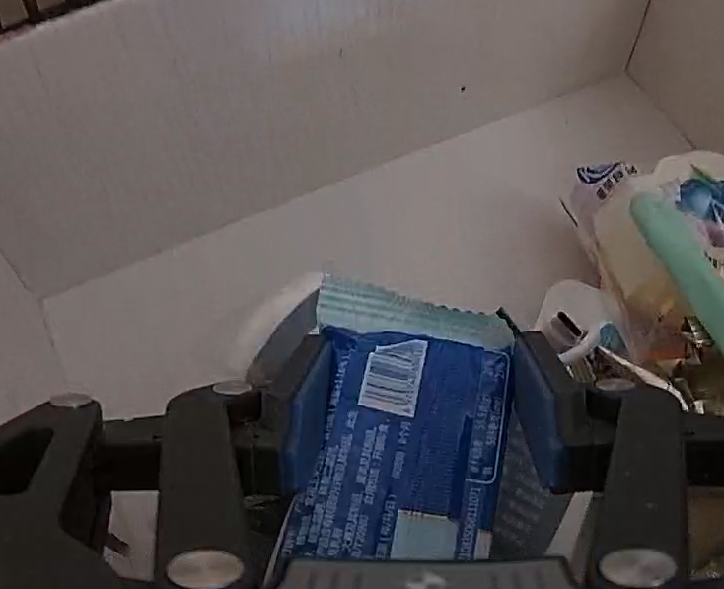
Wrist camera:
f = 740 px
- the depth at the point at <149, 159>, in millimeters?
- 222mm
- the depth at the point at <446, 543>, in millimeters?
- 137mm
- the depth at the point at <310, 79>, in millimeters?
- 229mm
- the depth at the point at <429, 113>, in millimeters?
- 271mm
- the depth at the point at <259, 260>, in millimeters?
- 265mm
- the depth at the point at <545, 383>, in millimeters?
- 119mm
